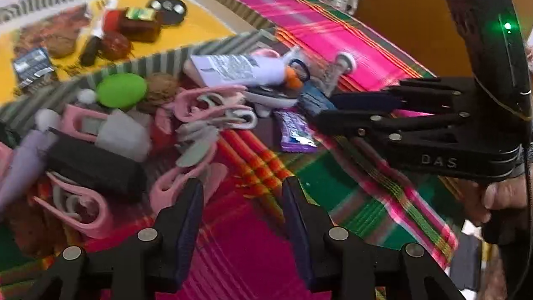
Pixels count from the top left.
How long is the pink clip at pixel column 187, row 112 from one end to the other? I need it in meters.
0.048 meters

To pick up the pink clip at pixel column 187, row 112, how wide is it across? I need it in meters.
0.019 meters

